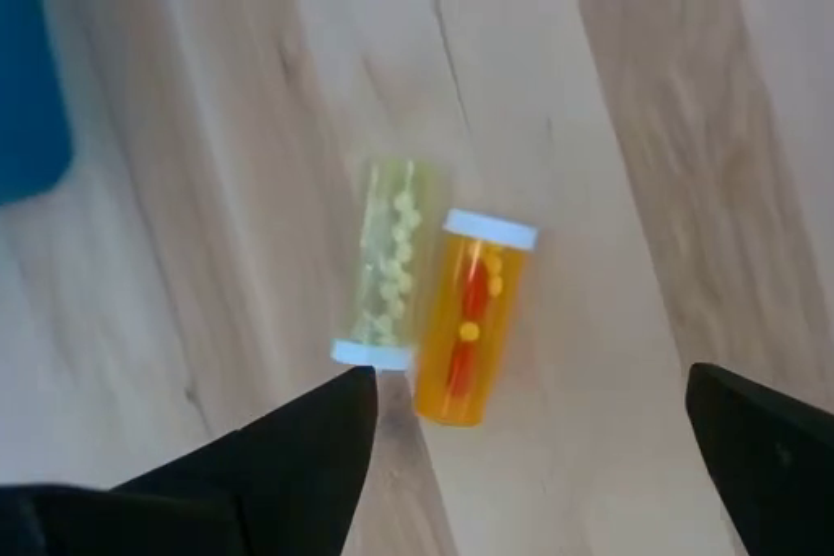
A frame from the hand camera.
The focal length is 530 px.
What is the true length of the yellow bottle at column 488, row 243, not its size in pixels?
62mm

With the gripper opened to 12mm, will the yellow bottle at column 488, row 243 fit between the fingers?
no

